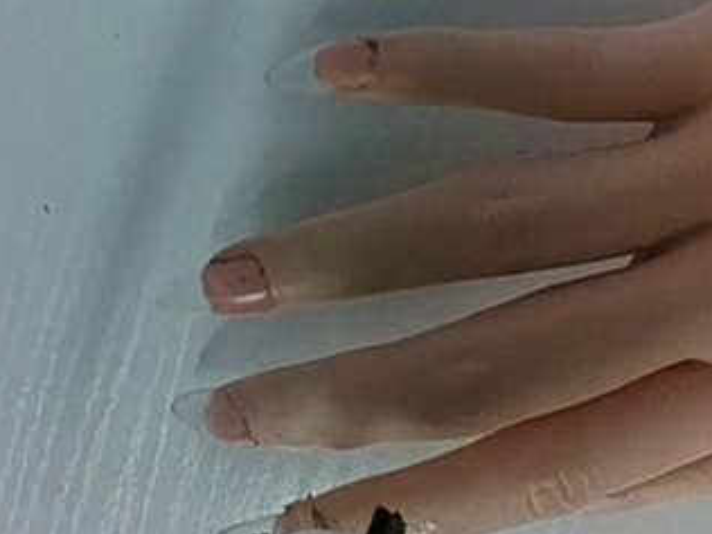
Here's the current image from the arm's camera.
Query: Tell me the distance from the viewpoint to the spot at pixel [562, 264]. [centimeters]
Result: Somewhere near 10.9 cm.
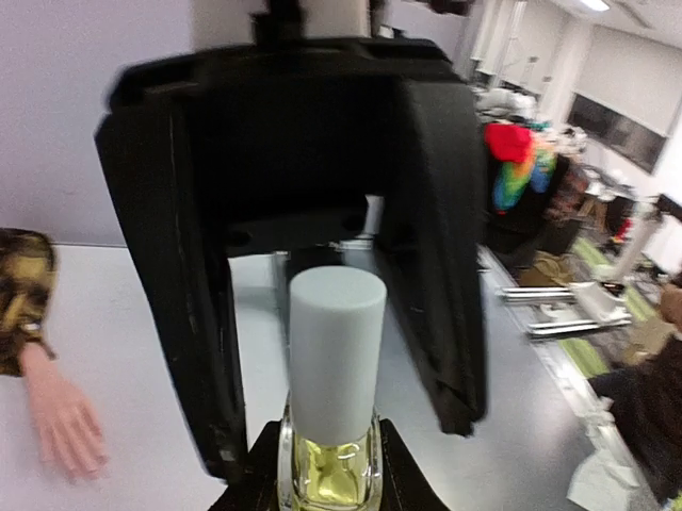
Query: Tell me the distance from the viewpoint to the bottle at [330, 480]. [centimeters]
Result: Somewhere near 6.3 cm.
